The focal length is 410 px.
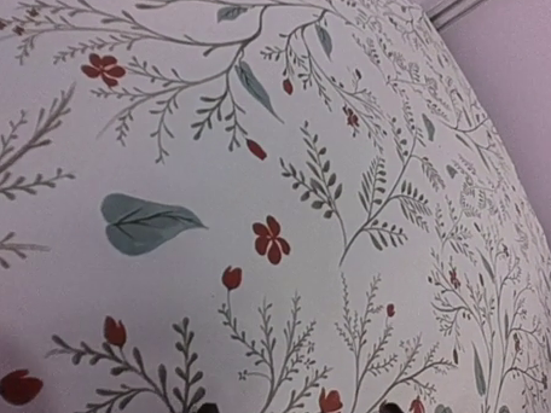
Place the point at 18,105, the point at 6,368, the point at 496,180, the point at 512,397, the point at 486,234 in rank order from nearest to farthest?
1. the point at 6,368
2. the point at 18,105
3. the point at 512,397
4. the point at 486,234
5. the point at 496,180

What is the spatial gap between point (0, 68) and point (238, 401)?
11.7 centimetres

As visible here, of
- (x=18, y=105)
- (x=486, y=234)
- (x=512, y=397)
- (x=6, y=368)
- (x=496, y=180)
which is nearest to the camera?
(x=6, y=368)

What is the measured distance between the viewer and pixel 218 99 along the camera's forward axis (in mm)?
153

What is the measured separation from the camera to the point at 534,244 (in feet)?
1.398

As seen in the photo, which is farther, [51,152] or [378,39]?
[378,39]

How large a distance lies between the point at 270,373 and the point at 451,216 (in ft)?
0.640

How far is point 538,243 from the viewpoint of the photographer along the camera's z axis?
0.443 metres

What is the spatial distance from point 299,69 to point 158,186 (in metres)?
0.116

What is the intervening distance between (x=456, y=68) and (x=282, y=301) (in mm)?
490

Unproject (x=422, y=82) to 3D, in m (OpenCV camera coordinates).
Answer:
(0.133, -0.114, 0.349)

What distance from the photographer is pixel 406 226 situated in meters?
0.212

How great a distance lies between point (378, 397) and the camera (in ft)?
0.474

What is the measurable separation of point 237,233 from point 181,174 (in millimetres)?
26

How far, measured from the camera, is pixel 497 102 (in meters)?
0.557

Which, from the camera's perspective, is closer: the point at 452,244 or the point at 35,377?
the point at 35,377

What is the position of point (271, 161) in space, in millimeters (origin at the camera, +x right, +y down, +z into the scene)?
(-2, -18, 160)

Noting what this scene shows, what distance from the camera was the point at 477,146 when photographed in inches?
15.55

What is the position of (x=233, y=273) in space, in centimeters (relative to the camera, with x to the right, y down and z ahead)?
(-1.3, 2.1, 12.6)

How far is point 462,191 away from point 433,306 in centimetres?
13.6

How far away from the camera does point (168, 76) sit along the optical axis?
14.1cm

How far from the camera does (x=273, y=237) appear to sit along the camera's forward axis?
0.470 feet

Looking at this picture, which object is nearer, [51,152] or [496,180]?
[51,152]
